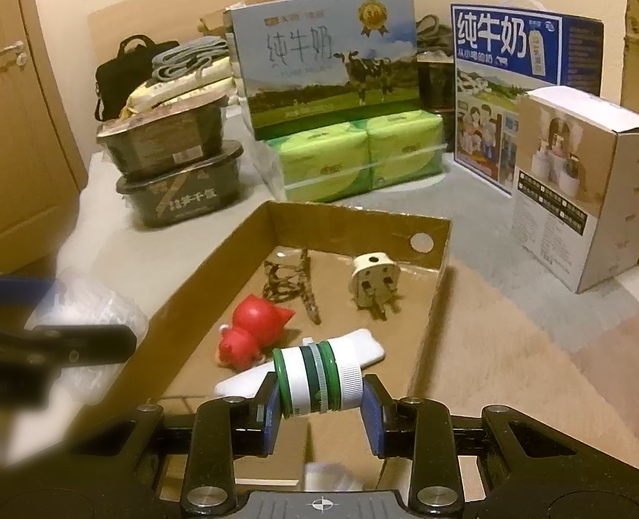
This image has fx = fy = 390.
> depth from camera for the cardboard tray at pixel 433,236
Approximately 39.2cm
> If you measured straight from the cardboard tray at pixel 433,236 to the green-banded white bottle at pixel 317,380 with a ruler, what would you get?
Approximately 29.5cm
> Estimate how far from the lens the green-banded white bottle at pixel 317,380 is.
Approximately 12.9cm
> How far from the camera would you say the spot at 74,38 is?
Approximately 117.4cm
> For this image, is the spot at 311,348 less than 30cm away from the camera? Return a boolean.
True
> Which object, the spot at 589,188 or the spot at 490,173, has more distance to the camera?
The spot at 490,173
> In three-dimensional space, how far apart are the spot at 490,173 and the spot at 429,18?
Approximately 114.7cm
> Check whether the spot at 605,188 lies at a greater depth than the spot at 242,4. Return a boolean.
False
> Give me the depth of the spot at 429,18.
Approximately 132.3cm
